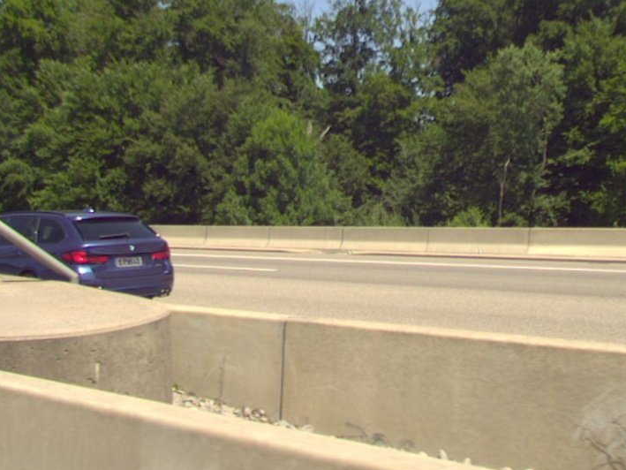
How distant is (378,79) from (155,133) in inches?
805

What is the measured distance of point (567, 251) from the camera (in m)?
24.5

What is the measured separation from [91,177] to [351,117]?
24.6m

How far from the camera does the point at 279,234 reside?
9999 millimetres

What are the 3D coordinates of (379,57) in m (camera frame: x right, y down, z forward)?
(5.88, -15.26, 77.66)

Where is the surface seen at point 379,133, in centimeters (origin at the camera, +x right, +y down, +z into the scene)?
(583, -866, 7733)

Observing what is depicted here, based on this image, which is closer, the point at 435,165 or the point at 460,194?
the point at 460,194

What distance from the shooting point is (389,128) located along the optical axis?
78.1 m

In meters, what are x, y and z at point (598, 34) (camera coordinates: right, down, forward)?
(18.53, -12.70, 57.02)

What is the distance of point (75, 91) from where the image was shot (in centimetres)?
6906

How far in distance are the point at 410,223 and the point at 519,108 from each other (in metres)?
14.4

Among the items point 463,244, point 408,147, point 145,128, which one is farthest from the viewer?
point 408,147

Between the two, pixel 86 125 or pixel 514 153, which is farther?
pixel 86 125

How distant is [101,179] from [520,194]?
30.2 m

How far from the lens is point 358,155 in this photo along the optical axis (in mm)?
77974

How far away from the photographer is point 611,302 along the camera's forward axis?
13465 millimetres

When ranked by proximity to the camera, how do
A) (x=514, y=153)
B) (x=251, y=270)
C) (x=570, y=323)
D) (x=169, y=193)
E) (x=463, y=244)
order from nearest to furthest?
(x=251, y=270) < (x=570, y=323) < (x=463, y=244) < (x=514, y=153) < (x=169, y=193)

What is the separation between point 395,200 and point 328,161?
23.4 feet

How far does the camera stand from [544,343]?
30.9ft

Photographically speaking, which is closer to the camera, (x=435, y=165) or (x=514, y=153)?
(x=514, y=153)

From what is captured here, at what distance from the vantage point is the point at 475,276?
18.9 meters

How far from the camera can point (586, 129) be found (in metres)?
57.9

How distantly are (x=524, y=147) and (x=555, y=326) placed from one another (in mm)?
45255
